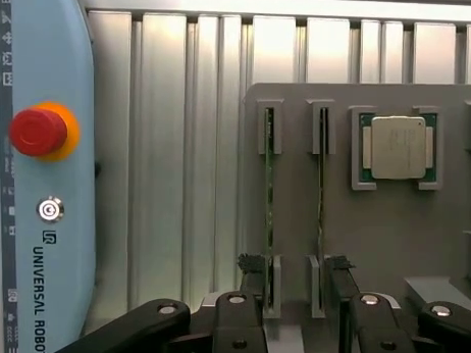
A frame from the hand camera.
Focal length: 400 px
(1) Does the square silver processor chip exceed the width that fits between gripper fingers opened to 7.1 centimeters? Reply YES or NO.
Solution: NO
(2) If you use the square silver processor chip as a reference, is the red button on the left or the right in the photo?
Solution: Left
